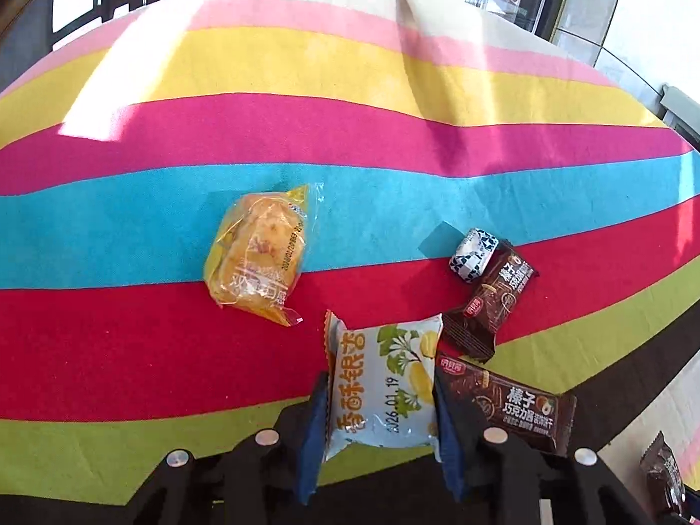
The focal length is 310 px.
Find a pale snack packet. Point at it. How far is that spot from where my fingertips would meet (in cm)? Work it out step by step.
Where the fingertips would meet: at (381, 383), depth ≈ 13.1 cm
Pale snack packet: at (379, 368), depth ≈ 10.3 cm
Forward = object depth - fingertip depth = 10.3 - 13.1 = -2.8 cm
Right of the fingertips ≈ -0.1 cm
Down from the fingertips ≈ -1.3 cm
Distance = √(forward² + right² + down²) = √((-2.8)² + (-0.1)² + (-1.3)²) = 3.1 cm
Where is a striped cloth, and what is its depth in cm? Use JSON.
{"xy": [435, 122], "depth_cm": 18.9}
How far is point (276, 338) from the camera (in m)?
0.145
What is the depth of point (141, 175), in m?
0.117
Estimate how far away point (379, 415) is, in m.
0.096
